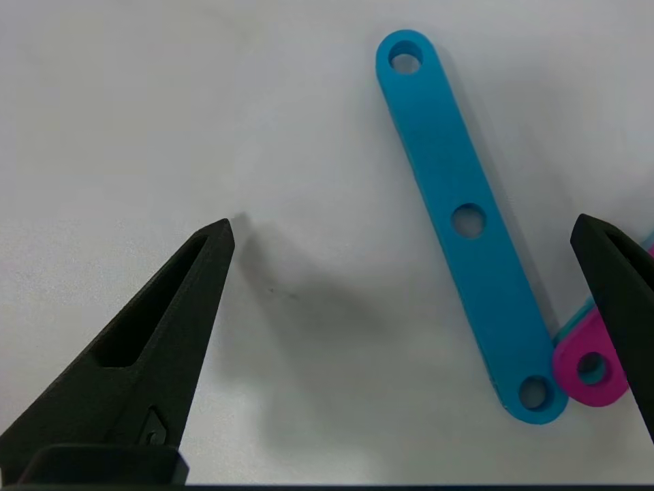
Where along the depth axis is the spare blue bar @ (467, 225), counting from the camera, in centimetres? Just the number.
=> 12.6
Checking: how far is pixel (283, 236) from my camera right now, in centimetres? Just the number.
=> 13.5
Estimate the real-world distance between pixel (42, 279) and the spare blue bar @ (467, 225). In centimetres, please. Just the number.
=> 12.9
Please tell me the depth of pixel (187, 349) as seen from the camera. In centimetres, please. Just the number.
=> 9.8
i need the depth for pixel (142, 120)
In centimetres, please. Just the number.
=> 14.3
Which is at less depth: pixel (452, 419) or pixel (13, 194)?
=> pixel (452, 419)
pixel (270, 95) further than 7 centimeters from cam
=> Yes.
